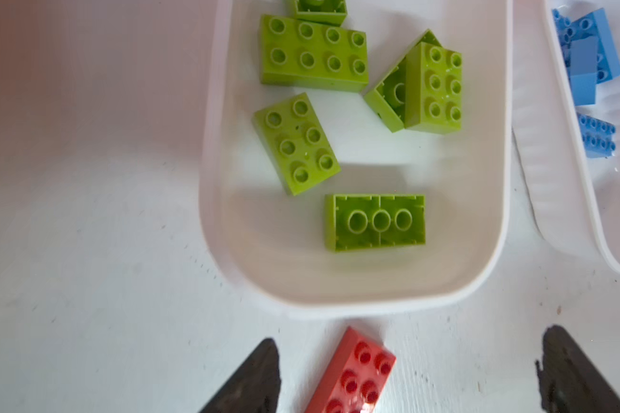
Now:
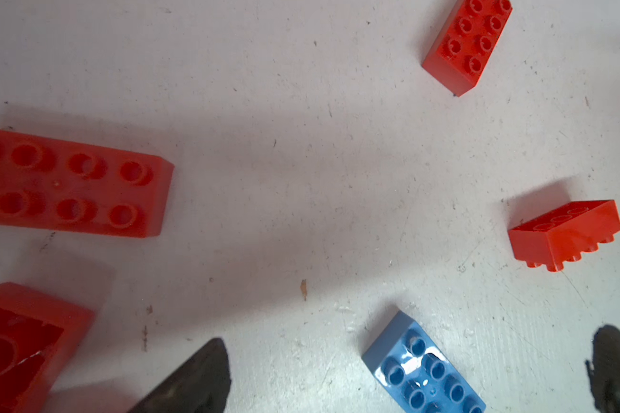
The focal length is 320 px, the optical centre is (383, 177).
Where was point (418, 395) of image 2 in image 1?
out of view
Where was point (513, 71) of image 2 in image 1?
[402, 388]
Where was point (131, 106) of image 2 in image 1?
out of view
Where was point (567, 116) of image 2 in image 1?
[457, 411]
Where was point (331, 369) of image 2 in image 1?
out of view
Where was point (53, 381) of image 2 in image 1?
out of view
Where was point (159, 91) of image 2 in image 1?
out of view
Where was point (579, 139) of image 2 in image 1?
out of view
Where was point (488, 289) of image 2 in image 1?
out of view
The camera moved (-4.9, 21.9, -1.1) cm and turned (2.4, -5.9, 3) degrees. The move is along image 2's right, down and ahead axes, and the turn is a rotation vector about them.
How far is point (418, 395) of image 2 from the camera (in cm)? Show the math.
Same point in image 1: out of view, so can't triangulate
Estimated depth ≈ 15.8 cm
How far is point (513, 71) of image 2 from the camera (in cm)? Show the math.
Same point in image 1: (402, 388)
Lens distortion: small, but non-square pixels can throw off triangulation
Estimated depth ≈ 22.9 cm
